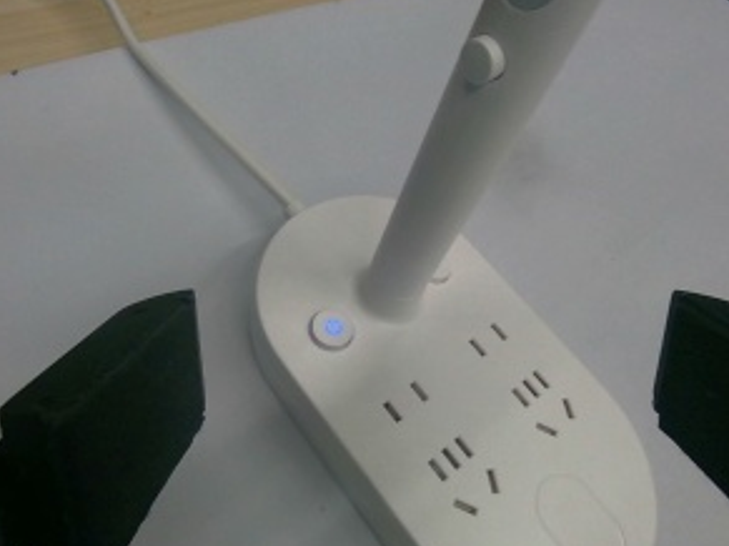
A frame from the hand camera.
Input: dist point (x=637, y=517) to the lamp stem @ (x=447, y=144) in cm?
Output: 14.7 centimeters
Input: Estimate the depth separation of point (x=637, y=517) relative to the lamp stem @ (x=447, y=144). I need it in cm.
Output: 4.7 centimeters
Input: which is deeper point (x=1, y=311) or point (x=507, y=51)
Output: point (x=1, y=311)
Input: Say which is more distant from the camera: point (x=81, y=319) or point (x=301, y=194).
Output: point (x=301, y=194)
Input: Camera-to-point (x=384, y=194) range in cm?
Output: 27.8 centimeters
Input: Estimate depth: point (x=11, y=276). I need it in cm.
Output: 21.2 centimeters
